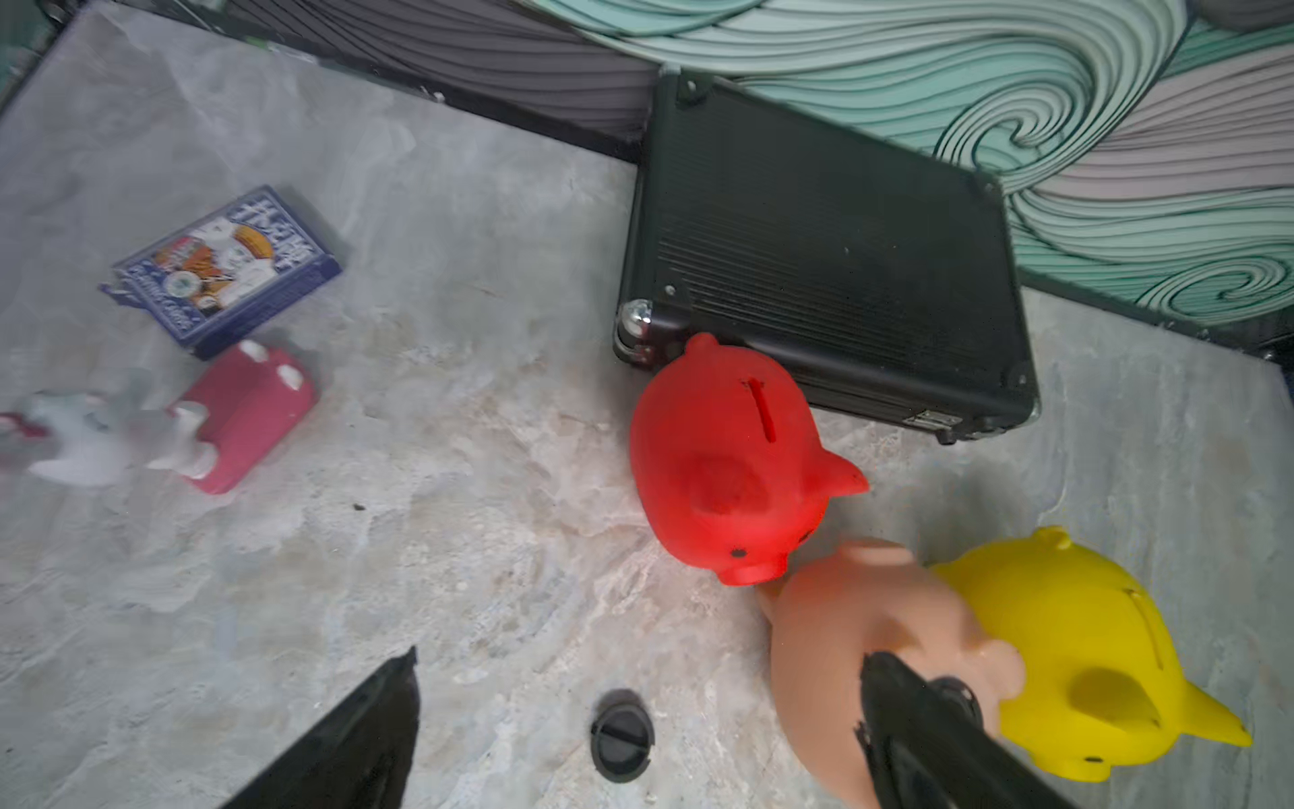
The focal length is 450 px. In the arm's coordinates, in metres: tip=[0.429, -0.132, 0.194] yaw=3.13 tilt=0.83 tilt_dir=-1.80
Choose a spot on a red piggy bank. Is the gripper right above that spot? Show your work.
Red piggy bank: pixel (738, 478)
Going straight down, the gripper lands at: (566, 614)
Gap right in the image ≈ 0.067 m
Gap up in the image ≈ 0.058 m
Image right, in the arm's axes = (cos(yaw), sin(yaw)) = (cos(3.13), sin(3.13)) = (-1.000, 0.012)
Image up, in the arm's axes = (-sin(yaw), cos(yaw)) = (-0.012, -1.000)
Move = gap right * image right + gap up * image up = 0.067 * (-1.000, 0.012) + 0.058 * (-0.012, -1.000) = (-0.068, -0.057) m
Target = tip + move = (0.429, -0.132) + (-0.068, -0.057) = (0.361, -0.189) m
Length of the move = sqrt((-0.068)^2 + (-0.057)^2) = 0.089 m
Lined up (within 0.02 m)? 0.089 >= 0.02, so no
